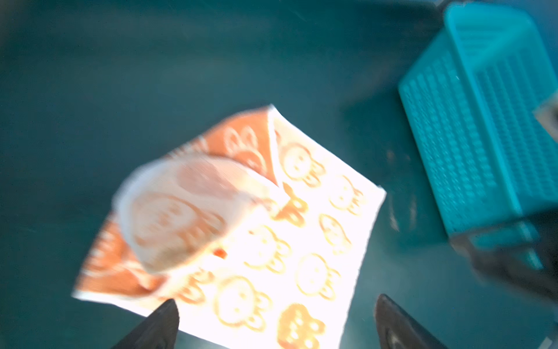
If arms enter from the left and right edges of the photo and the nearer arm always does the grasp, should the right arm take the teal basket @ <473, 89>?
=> Yes
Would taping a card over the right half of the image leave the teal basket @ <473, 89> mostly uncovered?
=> No
